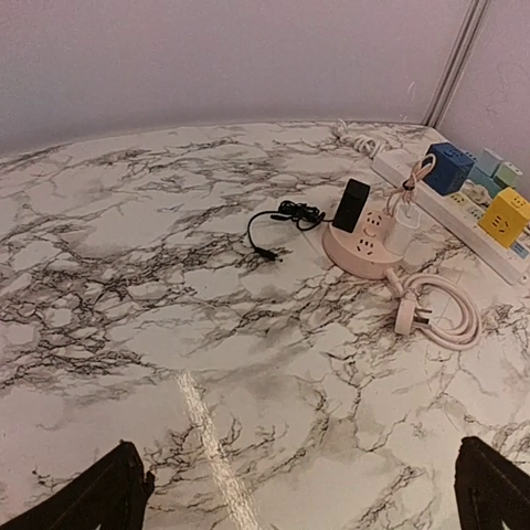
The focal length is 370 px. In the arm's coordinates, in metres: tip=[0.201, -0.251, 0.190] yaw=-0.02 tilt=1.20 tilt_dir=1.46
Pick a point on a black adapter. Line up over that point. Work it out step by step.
Black adapter: at (357, 192)
Where the gripper would land: (241, 520)
Gap right in the image ≈ 0.093 m
Gap up in the image ≈ 0.311 m
Image right, in the arm's axes = (cos(yaw), sin(yaw)) = (cos(-0.02), sin(-0.02)) = (1.000, -0.020)
Image up, in the arm's axes = (-sin(yaw), cos(yaw)) = (0.020, 1.000)
Move = gap right × image right + gap up × image up = 0.093 × (1.000, -0.020) + 0.311 × (0.020, 1.000) = (0.099, 0.309) m
Target = tip + move = (0.201, -0.251) + (0.099, 0.309) = (0.300, 0.058) m
Distance to move = √(0.099² + 0.309²) = 0.324 m
Lined up before moving (within 0.02 m)? 0.324 ≥ 0.02, so no
